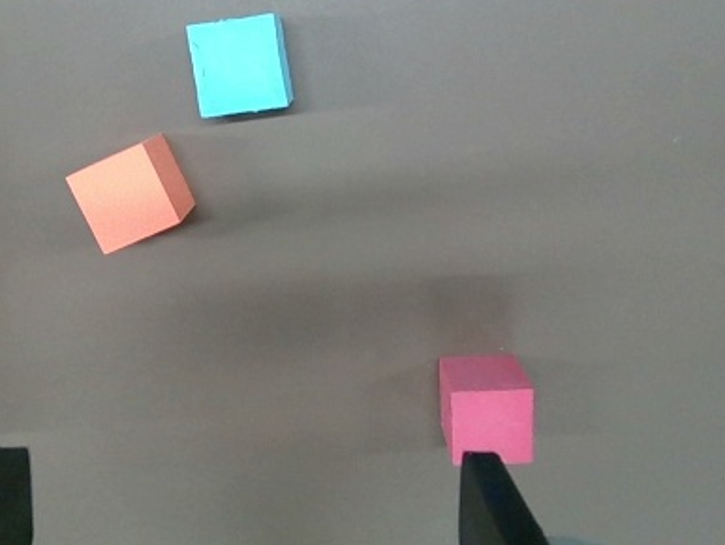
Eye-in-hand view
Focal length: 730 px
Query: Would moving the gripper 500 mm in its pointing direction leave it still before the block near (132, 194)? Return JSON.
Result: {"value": false}
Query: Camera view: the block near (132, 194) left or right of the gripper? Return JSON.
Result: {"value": "left"}
